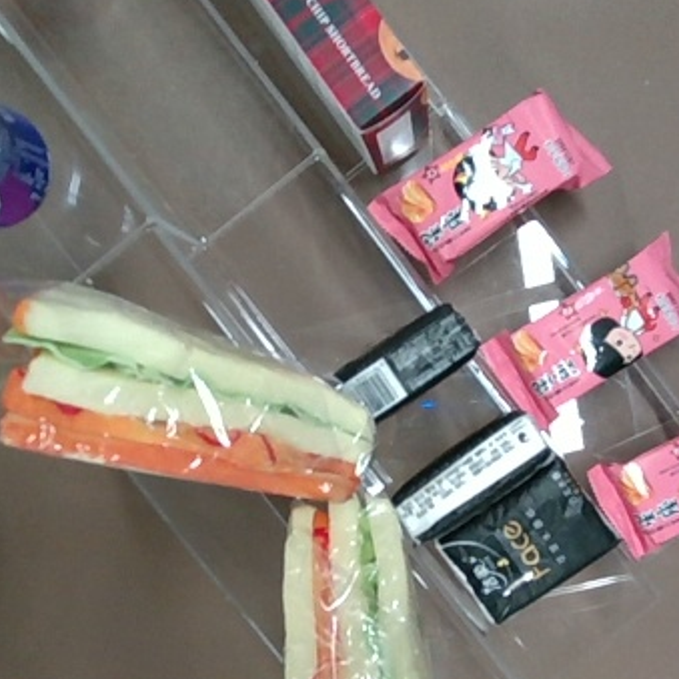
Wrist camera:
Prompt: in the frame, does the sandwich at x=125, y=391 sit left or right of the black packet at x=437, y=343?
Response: left

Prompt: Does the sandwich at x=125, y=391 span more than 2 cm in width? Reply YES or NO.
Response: YES

